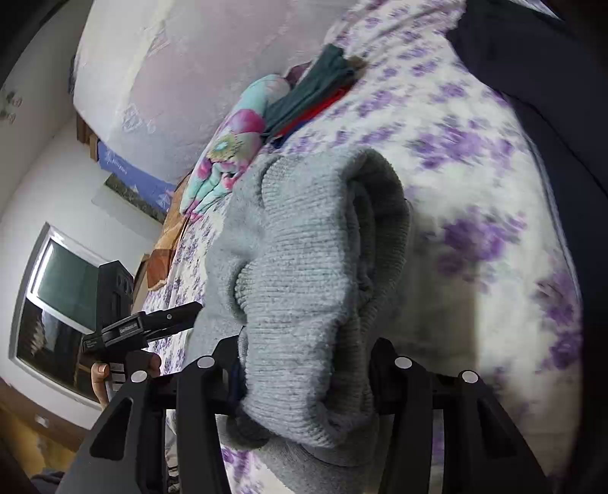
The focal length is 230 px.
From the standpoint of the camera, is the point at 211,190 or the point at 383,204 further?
the point at 211,190

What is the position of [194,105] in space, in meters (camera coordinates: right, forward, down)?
(-0.449, 0.729, -0.621)

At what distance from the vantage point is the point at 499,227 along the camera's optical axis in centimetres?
9.9

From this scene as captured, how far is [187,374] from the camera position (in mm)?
68

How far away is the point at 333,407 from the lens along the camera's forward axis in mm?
69

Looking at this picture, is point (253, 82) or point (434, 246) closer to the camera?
point (434, 246)

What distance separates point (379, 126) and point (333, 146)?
0.08 metres

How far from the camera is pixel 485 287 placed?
0.09m

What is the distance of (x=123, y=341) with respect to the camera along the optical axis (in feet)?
0.58

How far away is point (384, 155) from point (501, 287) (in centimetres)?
16.2

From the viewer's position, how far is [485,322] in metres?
0.09

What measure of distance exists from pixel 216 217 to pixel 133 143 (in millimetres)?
905

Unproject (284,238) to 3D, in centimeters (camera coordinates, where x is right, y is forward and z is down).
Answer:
(-0.7, 8.3, -0.7)

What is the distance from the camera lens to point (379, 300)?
0.330ft

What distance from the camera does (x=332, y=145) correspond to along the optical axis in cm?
29.3

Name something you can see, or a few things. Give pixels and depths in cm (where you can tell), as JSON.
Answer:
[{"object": "grey pants", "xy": [304, 247], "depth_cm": 7.8}, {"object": "padded headboard", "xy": [189, 57]}]

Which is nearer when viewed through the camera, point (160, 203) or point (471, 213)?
point (471, 213)

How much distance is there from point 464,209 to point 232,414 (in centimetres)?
16.3
